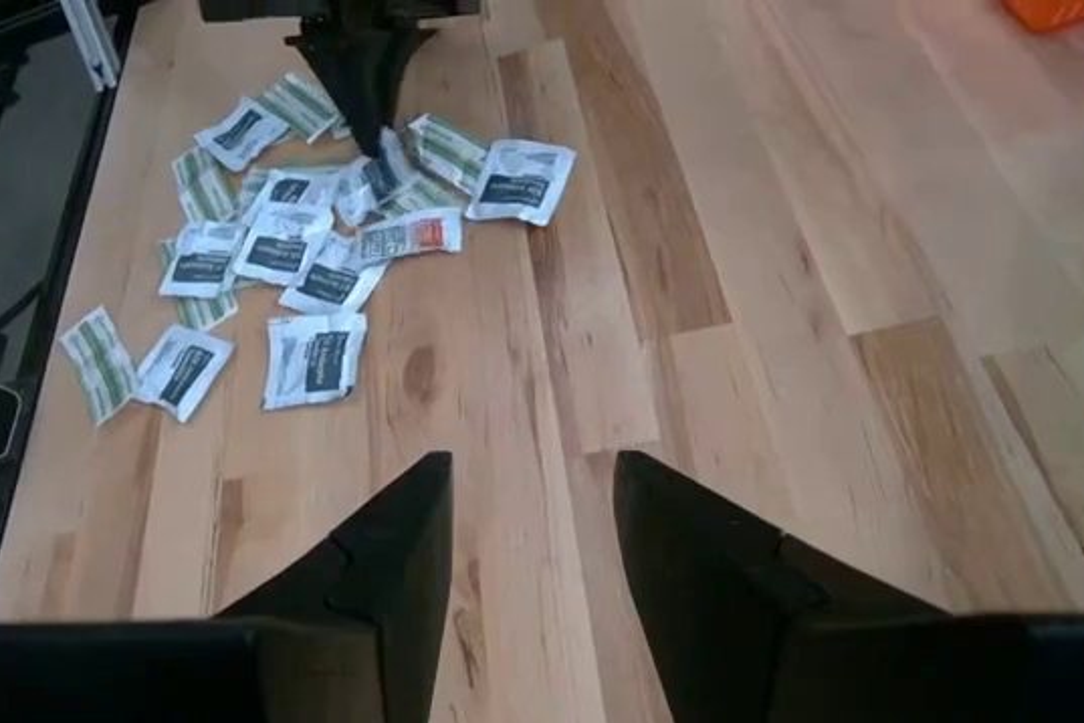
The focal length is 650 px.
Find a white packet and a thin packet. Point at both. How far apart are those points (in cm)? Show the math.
White packet: pixel (317, 342), depth ≈ 35.8 cm
Thin packet: pixel (188, 356), depth ≈ 37.8 cm
Difference across the image ≈ 8.1 cm
Depth difference = 37.8 - 35.8 = 2.0 cm
Total distance = sqrt(difference across the image^2 + depth difference^2) = sqrt(8.1^2 + 2.0^2) = 8.3 cm
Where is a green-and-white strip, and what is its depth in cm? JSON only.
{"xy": [93, 346], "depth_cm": 40.4}
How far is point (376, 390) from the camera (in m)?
0.34
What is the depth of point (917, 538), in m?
0.24
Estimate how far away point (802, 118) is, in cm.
34.3
